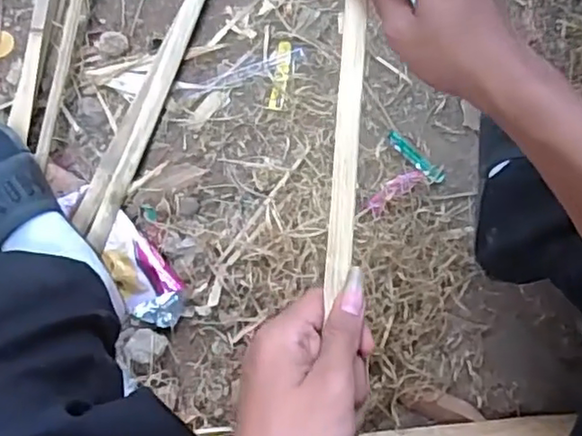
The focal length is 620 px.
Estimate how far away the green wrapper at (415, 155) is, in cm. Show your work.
Edge pixels: (389, 131), (441, 182)
Real size: about 9.6 cm
Apparent size = sqrt((441 - 389)^2 + (182 - 131)^2) = 73 px
Distance = focal length * real size / apparent size = 620 * 9.6 / 73 = 81.5 cm
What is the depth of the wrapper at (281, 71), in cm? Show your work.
Edge pixels: (283, 40), (277, 110)
Real size: about 9.4 cm
Apparent size = sqrt((283 - 277)^2 + (110 - 40)^2) = 70 px
Distance = focal length * real size / apparent size = 620 * 9.4 / 70 = 83.3 cm
